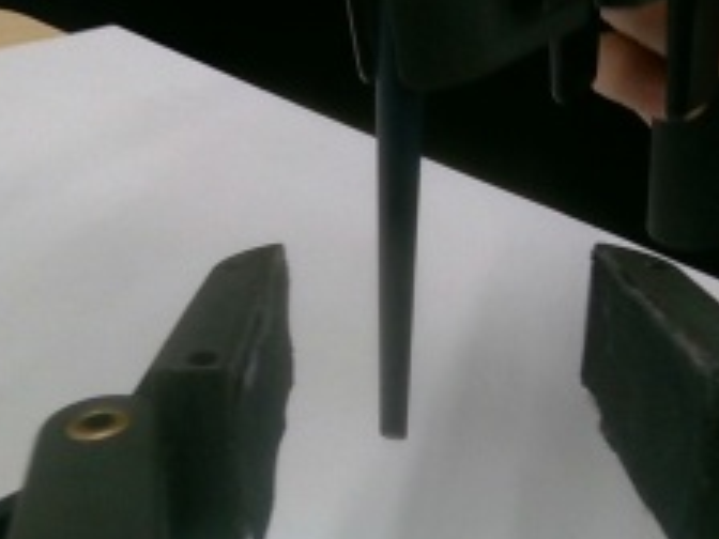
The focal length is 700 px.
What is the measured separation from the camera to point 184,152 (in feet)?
1.254

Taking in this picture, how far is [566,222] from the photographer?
1.503 ft

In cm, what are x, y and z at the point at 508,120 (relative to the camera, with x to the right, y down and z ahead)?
(23.4, -23.4, 108.4)

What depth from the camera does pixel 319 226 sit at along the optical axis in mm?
359

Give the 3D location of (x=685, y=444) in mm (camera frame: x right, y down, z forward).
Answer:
(36, 19, 76)

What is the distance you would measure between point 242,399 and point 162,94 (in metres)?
0.402

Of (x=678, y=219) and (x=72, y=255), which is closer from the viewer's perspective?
(x=678, y=219)

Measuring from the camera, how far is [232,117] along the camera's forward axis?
1.448 feet

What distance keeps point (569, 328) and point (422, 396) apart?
0.112 meters

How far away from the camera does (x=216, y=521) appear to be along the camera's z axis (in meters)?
0.072

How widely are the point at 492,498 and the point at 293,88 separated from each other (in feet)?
3.585

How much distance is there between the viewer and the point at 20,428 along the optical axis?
0.682ft

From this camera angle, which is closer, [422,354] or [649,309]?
[649,309]

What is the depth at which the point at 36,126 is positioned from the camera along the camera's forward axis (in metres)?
0.359

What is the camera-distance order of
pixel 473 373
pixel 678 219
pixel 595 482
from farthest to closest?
pixel 473 373 → pixel 595 482 → pixel 678 219

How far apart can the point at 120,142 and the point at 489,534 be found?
270mm

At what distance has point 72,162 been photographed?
342 mm

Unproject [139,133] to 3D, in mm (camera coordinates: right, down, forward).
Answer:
(-121, -75, 385)

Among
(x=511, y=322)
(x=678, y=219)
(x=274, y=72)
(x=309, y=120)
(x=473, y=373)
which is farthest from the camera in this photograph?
(x=274, y=72)

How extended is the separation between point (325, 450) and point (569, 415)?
0.372ft

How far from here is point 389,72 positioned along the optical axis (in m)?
0.107

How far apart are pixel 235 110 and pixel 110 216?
0.163 m
